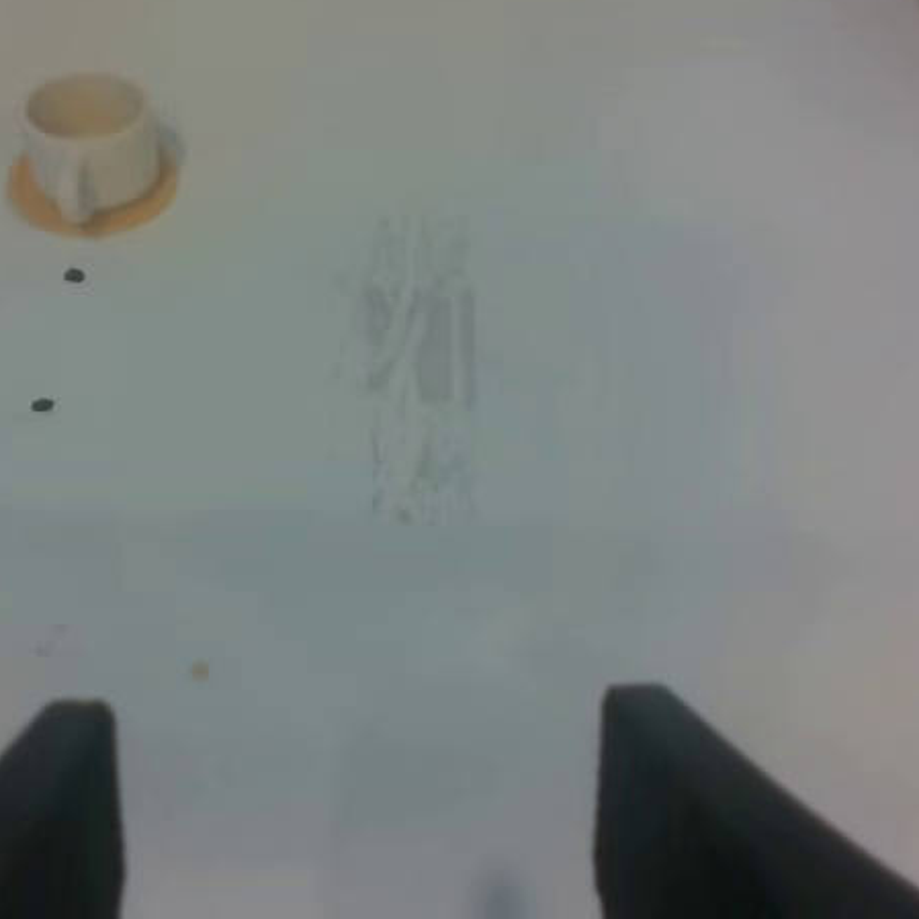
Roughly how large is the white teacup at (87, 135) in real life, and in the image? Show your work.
Real size ≈ 6.1 cm
Edge pixels: (62, 78), (119, 205)
Size in the image = √((119 − 62)² + (205 − 78)²) = 139 px
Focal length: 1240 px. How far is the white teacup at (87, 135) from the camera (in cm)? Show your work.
Depth = focal length × real size / size in the image = 1240 × 6.1 / 139 = 54.4 cm
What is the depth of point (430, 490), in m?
0.441
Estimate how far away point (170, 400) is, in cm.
47.0
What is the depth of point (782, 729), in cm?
37.9
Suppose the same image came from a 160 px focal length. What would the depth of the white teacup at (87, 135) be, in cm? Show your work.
Depth = focal length × real size / size in the image = 160 × 6.1 / 139 = 7.0 cm
